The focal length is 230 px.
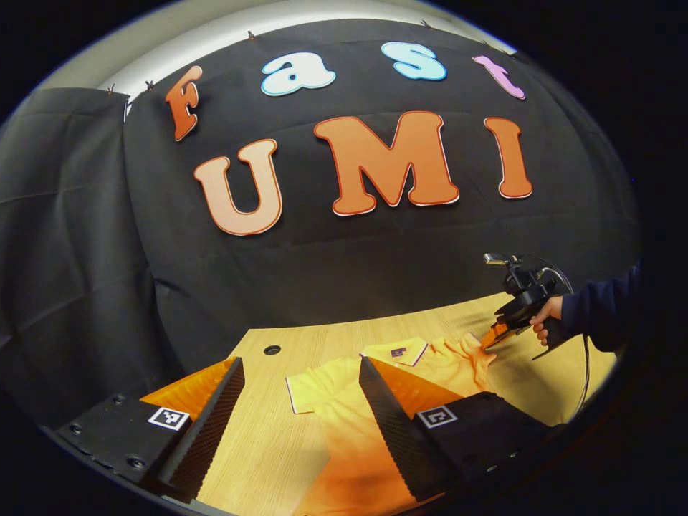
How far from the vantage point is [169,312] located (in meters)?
0.43

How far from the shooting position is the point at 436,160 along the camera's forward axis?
0.32m

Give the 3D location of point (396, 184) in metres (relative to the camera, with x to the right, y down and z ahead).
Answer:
(0.084, -0.126, 0.329)

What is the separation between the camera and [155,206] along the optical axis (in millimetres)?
351

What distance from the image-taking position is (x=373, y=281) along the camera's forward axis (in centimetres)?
40.1

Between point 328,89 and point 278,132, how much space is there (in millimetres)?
123

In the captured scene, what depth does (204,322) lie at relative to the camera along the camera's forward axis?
441 mm

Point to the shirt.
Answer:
[350,423]

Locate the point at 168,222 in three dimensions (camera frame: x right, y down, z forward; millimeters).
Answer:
(-356, -88, 364)

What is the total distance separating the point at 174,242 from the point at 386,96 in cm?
51.3

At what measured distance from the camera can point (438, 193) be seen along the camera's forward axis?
1.101ft

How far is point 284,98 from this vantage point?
28.2cm

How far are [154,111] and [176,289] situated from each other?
50.0cm

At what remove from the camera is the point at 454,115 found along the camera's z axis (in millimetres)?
285

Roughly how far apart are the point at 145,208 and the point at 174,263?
0.525 feet
